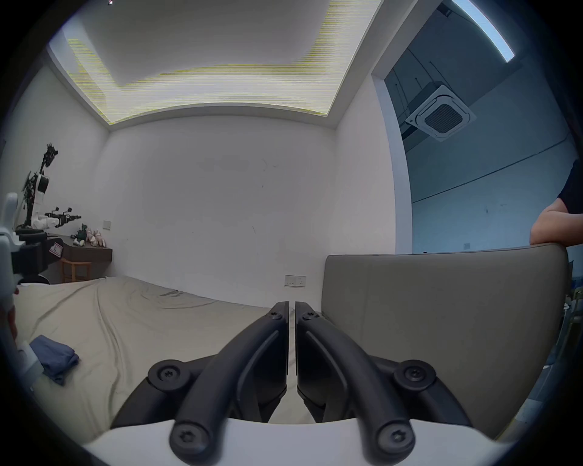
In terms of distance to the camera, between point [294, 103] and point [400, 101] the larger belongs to point [400, 101].
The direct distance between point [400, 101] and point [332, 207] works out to 392 cm.
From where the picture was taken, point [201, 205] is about 142 cm away.
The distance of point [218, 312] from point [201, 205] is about 93 cm.
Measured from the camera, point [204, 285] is 134 cm away.
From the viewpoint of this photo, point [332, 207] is 156 cm away.
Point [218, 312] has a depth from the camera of 108 cm.
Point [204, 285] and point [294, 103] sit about 200 cm from each other.
